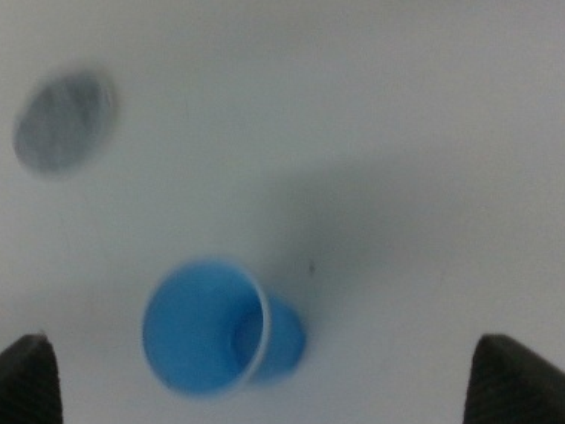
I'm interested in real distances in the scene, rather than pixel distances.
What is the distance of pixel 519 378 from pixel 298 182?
1.033 ft

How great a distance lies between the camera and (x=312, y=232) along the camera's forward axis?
39.7cm

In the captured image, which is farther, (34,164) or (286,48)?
(34,164)

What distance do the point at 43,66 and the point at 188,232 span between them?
0.226m

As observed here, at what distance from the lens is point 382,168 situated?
395 millimetres

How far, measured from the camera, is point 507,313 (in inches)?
13.57

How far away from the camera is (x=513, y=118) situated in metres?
0.376

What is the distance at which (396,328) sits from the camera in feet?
1.184

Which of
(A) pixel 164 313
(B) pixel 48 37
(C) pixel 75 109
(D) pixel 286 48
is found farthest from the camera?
(B) pixel 48 37

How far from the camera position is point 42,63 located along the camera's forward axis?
0.550 metres

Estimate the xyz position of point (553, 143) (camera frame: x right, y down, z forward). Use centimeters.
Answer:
(13.9, -3.5, 36.3)

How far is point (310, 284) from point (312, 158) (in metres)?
0.079

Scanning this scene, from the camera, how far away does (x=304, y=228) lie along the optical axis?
1.314 ft

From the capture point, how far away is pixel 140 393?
40.9 centimetres

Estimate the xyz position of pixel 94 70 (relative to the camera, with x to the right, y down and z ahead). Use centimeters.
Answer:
(-14.8, -11.2, 52.0)

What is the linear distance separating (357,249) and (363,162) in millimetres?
53

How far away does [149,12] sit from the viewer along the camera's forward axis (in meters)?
0.518

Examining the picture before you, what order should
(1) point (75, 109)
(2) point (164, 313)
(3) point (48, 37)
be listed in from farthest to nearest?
(3) point (48, 37)
(1) point (75, 109)
(2) point (164, 313)

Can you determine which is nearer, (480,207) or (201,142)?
(480,207)

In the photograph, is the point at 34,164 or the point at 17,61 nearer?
the point at 34,164

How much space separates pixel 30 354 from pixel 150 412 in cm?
31.9

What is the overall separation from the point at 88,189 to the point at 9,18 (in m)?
0.218

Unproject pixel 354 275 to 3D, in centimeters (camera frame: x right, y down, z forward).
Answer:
(4.0, 3.6, 37.9)
